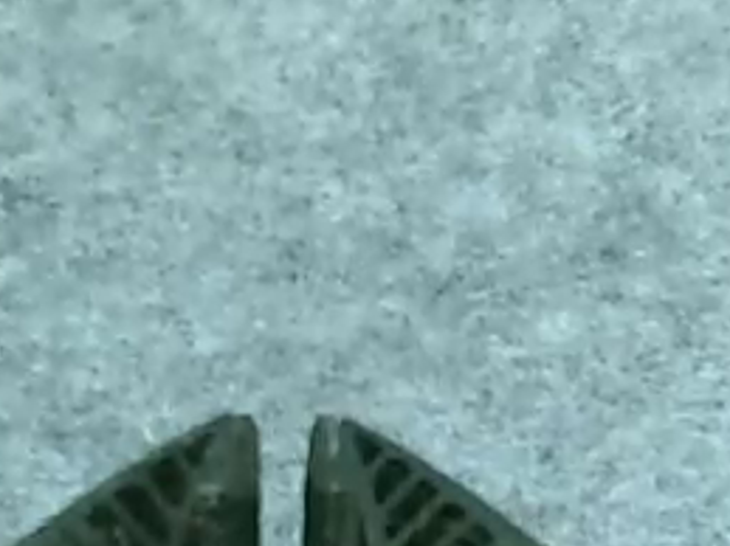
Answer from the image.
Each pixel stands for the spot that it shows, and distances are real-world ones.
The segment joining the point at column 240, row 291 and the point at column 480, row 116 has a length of 3.8 cm.
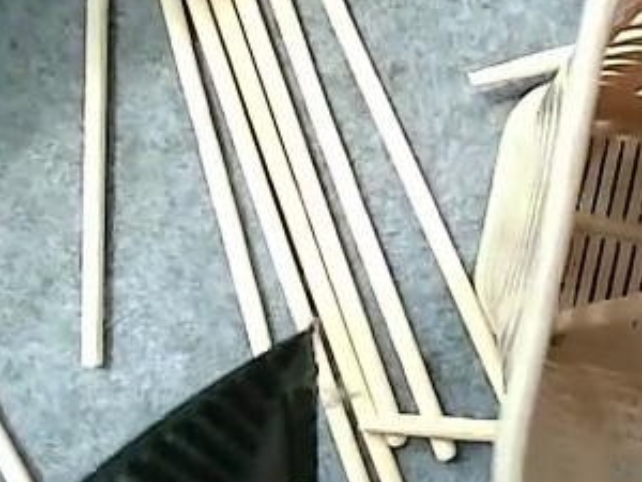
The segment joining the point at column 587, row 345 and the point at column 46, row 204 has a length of 14.9 cm.
